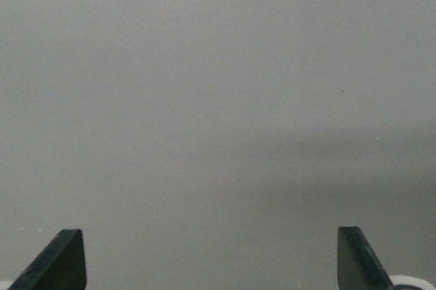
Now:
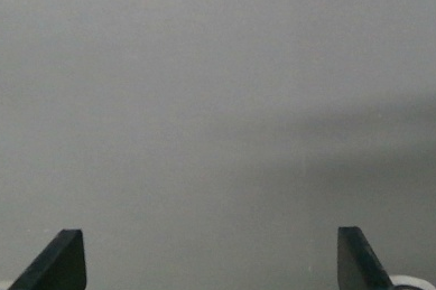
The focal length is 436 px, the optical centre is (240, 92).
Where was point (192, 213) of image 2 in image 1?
[186, 222]
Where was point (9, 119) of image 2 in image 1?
[13, 116]
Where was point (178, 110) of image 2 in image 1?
[181, 119]
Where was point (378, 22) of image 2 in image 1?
[381, 48]
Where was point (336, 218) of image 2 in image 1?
[328, 237]
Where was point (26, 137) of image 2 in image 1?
[28, 135]
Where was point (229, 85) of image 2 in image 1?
[232, 98]
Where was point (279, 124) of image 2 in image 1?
[279, 140]
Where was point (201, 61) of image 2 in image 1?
[207, 72]
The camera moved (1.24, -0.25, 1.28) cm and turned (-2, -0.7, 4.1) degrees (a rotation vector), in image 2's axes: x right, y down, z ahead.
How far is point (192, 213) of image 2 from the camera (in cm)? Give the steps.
In image 1: (186, 222)
Lens distortion: small
Without the rotation = (186, 222) rotated by (2, 0.7, -4.1) degrees = (201, 209)
Parallax in x = 201 - 192 = 9 px, too small to triangulate
Depth ≈ 62.6 cm
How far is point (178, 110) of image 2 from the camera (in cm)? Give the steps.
In image 1: (181, 119)
Lens distortion: small
Without the rotation = (181, 119) rotated by (2, 0.7, -4.1) degrees = (188, 108)
Parallax in x = 188 - 178 = 10 px
Pixels from centre = 188 - 240 = -52 px
Depth = (focal length * move right - pixels from centre * move ahead) / parallax = (436 * 1.24 - (-52) * 1.28) / 10 = (540.64 - (-66.56)) / 10 = 607.2 / 10 = 60.7 cm
